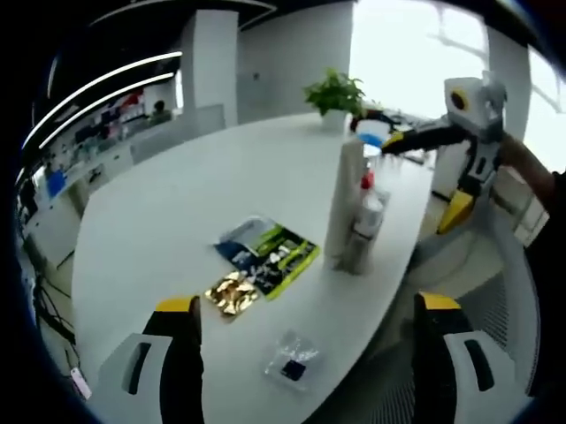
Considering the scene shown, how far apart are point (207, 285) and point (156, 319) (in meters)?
0.20

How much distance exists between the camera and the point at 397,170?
0.58 m

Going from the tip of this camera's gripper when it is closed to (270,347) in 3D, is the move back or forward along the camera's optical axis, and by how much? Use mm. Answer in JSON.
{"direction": "forward", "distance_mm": 57}

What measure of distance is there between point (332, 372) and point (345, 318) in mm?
75

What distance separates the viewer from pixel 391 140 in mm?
237

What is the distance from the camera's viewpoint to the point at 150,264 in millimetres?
255

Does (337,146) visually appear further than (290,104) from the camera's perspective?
No

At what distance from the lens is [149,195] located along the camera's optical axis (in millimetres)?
434

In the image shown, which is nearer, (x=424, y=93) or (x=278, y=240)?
(x=278, y=240)

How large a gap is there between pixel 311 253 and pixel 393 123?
1294 mm

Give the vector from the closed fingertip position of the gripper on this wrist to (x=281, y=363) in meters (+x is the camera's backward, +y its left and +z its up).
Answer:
(-0.042, 0.020, -0.116)

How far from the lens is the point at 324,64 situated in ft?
6.06

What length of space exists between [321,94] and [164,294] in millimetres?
1067

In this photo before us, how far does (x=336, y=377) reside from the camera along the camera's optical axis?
0.499ft

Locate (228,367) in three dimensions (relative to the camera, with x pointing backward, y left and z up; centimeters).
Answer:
(-15.4, 8.5, -17.5)

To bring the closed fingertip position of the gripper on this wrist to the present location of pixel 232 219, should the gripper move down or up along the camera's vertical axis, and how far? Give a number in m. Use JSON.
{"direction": "up", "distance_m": 0.047}

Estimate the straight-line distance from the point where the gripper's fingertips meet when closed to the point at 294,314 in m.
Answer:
0.12

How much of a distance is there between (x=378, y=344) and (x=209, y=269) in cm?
26.7

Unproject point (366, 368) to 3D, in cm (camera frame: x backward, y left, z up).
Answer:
(-16.1, -7.8, -18.1)

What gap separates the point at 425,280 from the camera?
0.26 m

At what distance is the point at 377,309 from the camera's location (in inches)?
8.68

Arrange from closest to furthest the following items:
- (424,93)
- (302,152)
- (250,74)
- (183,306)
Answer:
1. (183,306)
2. (302,152)
3. (424,93)
4. (250,74)

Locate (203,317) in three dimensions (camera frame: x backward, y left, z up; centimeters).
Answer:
(-20.2, 13.1, -13.4)

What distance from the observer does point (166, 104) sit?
2.89 metres

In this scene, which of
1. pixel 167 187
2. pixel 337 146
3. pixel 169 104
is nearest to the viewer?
pixel 167 187

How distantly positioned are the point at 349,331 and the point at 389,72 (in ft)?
7.93

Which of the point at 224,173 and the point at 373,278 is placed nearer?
the point at 373,278
